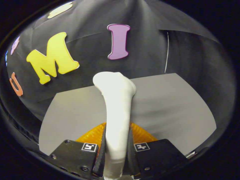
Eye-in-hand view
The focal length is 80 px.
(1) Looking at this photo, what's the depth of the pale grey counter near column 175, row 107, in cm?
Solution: ~15.5 cm.
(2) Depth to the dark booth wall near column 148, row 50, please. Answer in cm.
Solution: ~47.1 cm.
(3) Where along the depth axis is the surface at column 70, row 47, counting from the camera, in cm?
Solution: ~33.0 cm.
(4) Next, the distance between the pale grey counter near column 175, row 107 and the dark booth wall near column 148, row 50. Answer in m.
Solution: ~0.488 m.
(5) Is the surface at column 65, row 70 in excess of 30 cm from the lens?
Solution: Yep.
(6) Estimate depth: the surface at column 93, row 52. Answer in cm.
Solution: ~41.8 cm.
